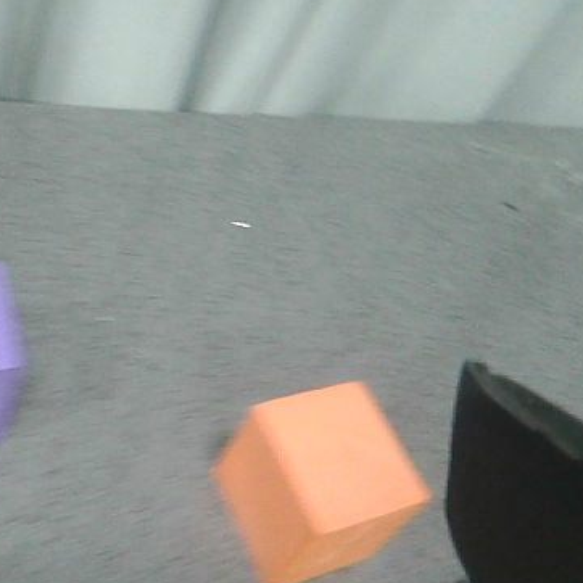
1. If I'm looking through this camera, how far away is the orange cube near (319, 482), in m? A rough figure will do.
Looks like 0.33 m.
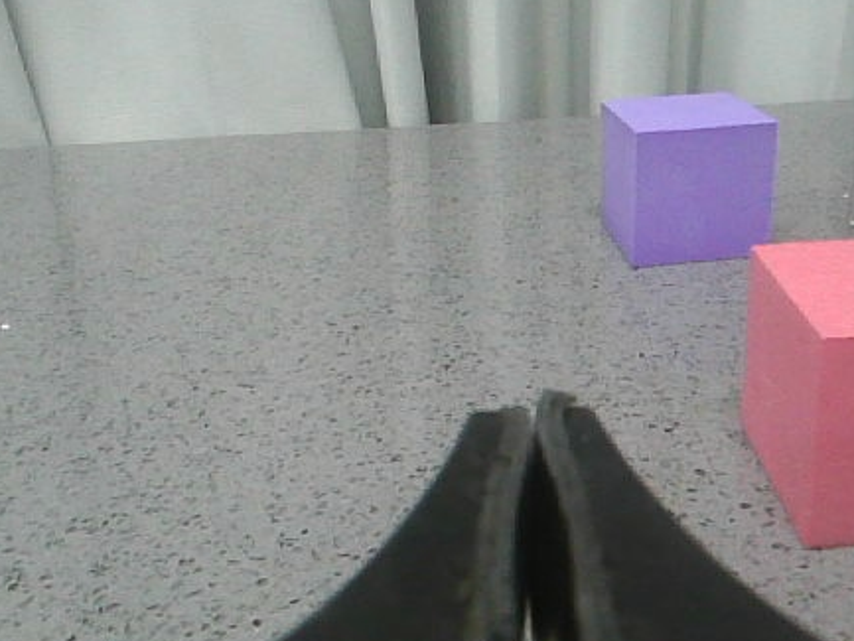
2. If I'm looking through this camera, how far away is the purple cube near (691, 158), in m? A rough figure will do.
Looks like 0.40 m.
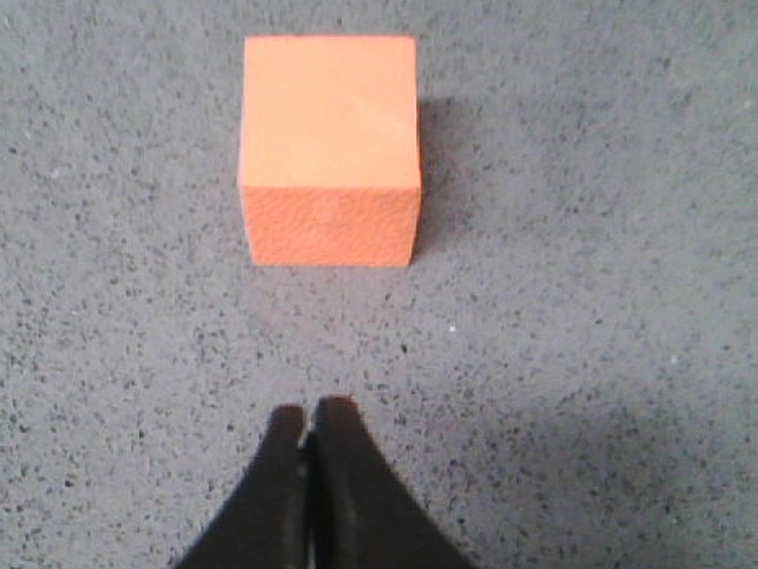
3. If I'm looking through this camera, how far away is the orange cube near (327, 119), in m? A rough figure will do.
Looks like 0.26 m.
